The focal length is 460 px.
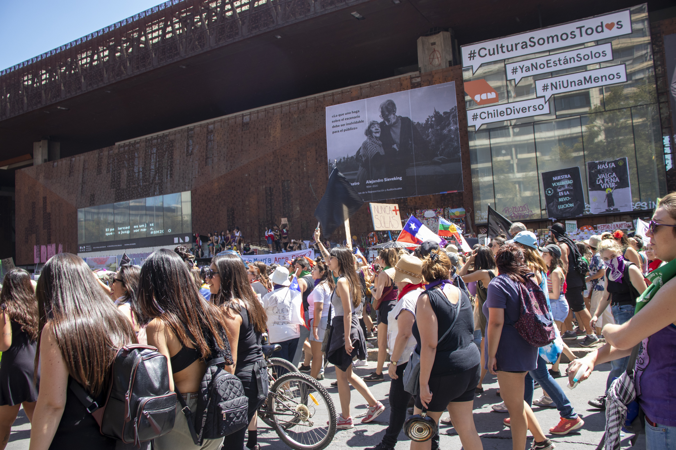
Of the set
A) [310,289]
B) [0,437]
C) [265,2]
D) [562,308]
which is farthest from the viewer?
[265,2]

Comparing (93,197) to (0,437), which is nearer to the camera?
(0,437)

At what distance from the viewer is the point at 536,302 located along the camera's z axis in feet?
11.5

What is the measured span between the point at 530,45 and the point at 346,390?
1935cm

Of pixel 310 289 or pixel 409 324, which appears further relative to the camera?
pixel 310 289

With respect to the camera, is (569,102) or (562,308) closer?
(562,308)

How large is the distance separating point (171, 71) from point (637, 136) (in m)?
24.1

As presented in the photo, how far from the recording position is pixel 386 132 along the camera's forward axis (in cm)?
2291

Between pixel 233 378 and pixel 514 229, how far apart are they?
4794 mm

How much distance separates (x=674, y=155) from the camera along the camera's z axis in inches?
717

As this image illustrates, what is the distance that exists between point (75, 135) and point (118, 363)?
42291mm

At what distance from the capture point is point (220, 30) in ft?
79.3

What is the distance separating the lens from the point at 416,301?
11.3ft

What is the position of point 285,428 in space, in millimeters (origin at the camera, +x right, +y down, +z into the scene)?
(-508, 1956, 4371)

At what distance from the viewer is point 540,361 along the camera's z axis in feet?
12.7

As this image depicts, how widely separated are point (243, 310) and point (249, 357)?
0.35 metres

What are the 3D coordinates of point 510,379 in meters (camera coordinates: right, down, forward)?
(1.28, 1.15, 3.39)

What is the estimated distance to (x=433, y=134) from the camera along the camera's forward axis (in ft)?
72.2

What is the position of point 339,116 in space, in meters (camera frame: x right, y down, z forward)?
(0.07, -5.83, 24.41)

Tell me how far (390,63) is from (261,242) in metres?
13.3

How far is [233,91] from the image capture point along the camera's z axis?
1210 inches

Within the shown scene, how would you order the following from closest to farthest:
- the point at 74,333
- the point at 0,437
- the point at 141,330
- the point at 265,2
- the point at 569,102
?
the point at 74,333
the point at 141,330
the point at 0,437
the point at 569,102
the point at 265,2

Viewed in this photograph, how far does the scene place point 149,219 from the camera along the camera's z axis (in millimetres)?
31594
